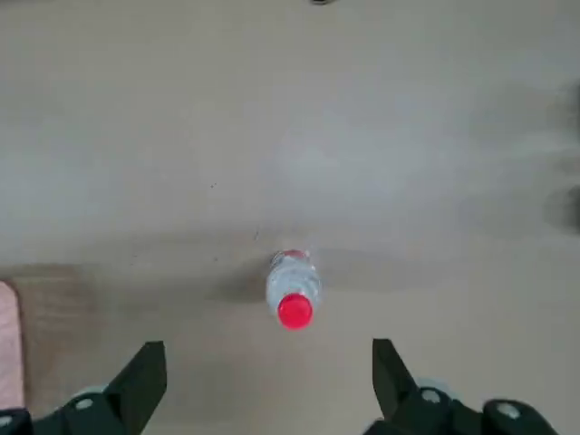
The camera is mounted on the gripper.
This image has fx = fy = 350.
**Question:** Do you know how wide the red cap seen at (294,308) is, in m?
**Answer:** 0.031 m

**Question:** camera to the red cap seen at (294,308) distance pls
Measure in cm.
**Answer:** 31.3 cm

